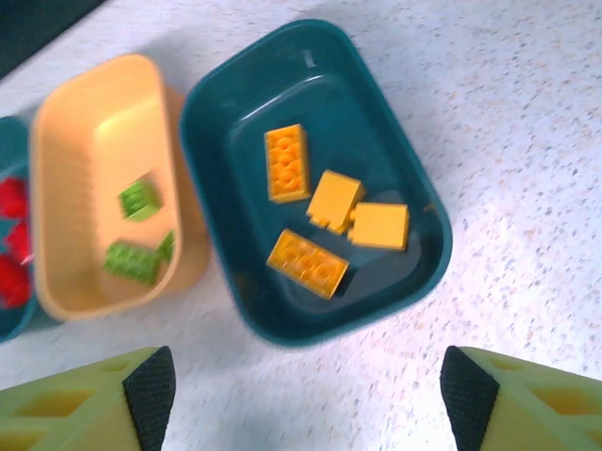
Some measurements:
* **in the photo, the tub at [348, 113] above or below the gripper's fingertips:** above
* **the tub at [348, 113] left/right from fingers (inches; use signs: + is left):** -1.6
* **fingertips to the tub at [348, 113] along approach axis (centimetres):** 28.3
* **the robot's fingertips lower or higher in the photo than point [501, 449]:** higher
